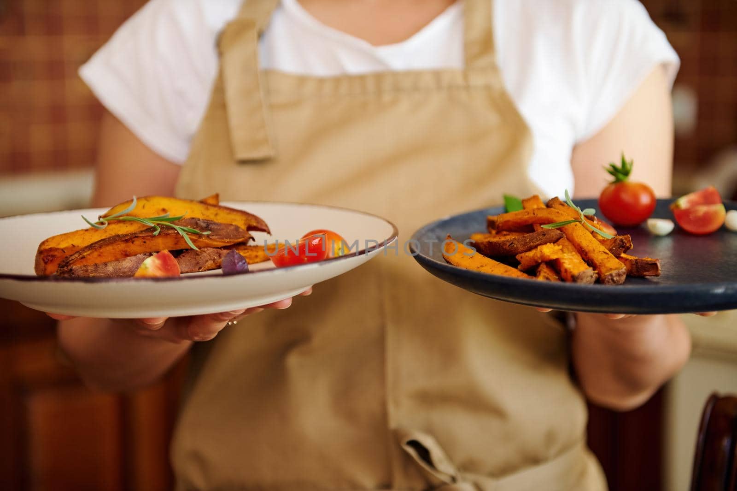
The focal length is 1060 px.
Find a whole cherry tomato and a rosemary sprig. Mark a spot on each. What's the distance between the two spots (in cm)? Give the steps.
Whole cherry tomato: at (626, 198), depth ≈ 68.2 cm
Rosemary sprig: at (149, 222), depth ≈ 59.5 cm
Offset in the image plane ≈ 28.8 cm
Depth offset = 68.2 - 59.5 = 8.7 cm
Straight-line distance = √(offset in the image plane² + depth offset²) = √(28.8² + 8.7²) = 30.1 cm
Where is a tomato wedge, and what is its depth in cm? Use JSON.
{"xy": [301, 251], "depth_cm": 60.7}
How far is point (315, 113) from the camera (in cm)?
76.7
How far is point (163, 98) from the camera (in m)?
0.793
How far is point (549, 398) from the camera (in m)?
0.754
